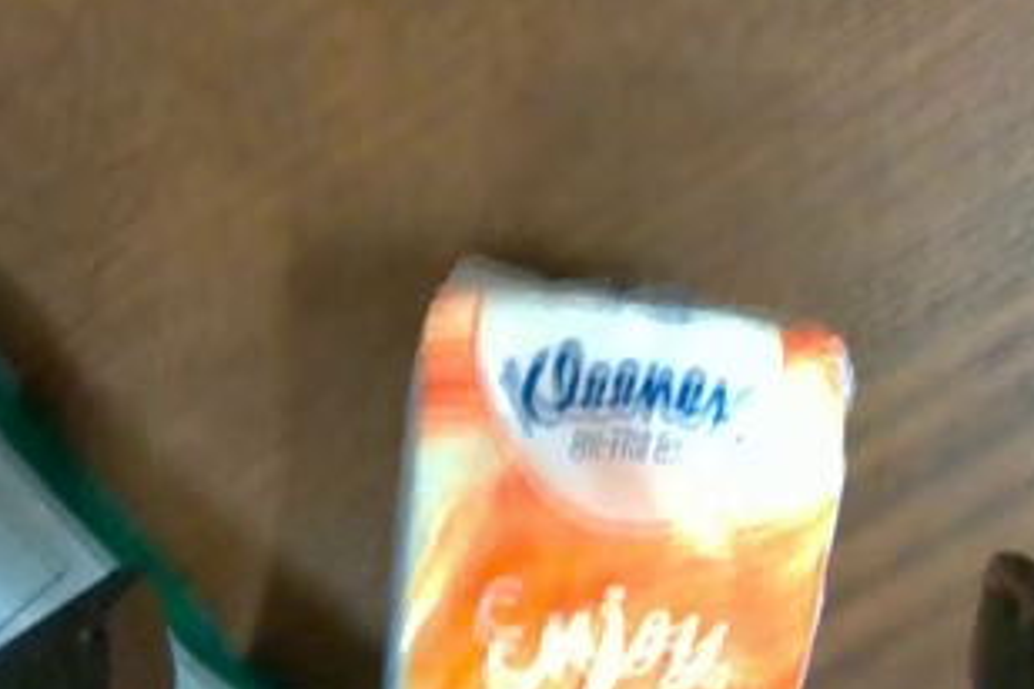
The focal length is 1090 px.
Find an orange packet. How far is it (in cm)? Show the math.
Location: (624, 473)
Opposite edges: (401, 547), (821, 592)
Apparent span = √((821 - 401)² + (592 - 547)²) = 422 px
True span ≈ 5.1 cm
Distance = focal length · true span / apparent span = 1090 · 5.1 / 422 = 13.2 cm
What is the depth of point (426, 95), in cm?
15.5
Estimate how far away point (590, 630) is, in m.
0.13
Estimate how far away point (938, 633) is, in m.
0.16
